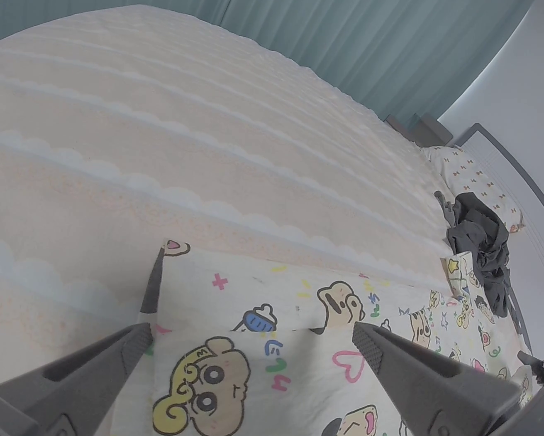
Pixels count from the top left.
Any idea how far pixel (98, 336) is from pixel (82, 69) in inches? 11
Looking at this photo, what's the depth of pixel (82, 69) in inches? 6
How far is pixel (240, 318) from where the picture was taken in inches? 4
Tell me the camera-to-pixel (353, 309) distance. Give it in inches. 6
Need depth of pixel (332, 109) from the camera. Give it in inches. 20
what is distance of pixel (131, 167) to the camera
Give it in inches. 5
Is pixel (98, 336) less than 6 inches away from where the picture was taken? yes
